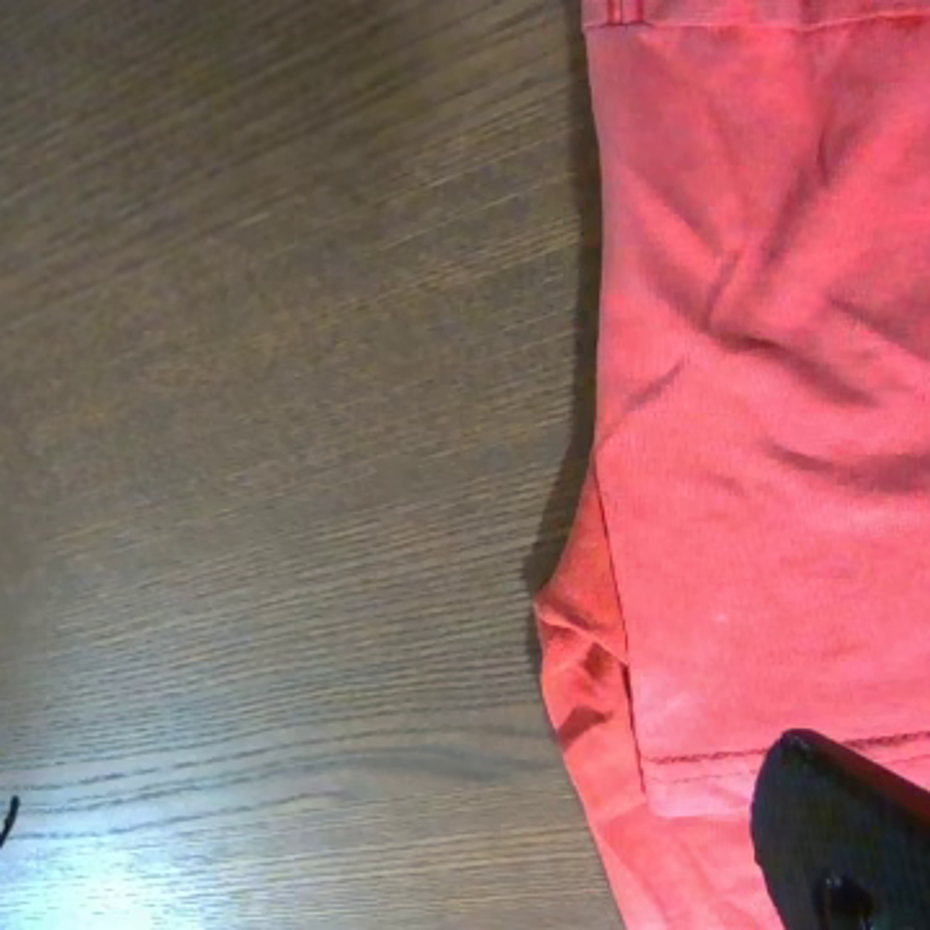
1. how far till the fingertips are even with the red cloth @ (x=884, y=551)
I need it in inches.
3.7 in or so.
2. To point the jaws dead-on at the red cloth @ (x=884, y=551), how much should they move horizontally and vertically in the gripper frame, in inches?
The gripper should go 4.6 in to the right and 1.1 in down.
